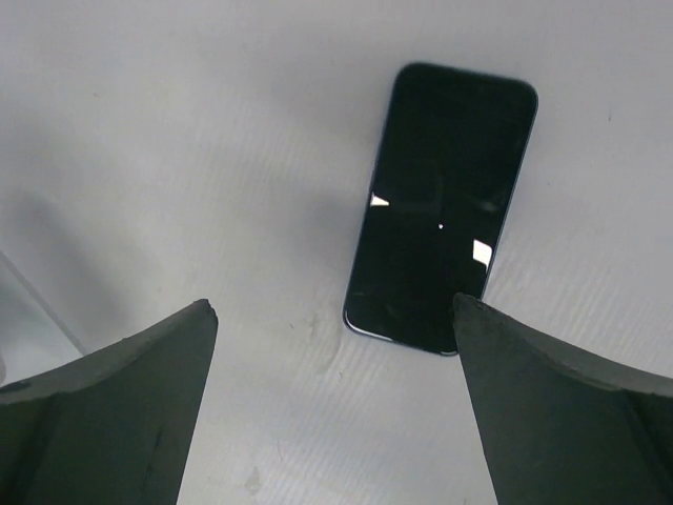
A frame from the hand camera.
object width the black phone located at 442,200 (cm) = 7.0
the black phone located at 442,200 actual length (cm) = 14.4
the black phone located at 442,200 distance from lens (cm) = 21.1
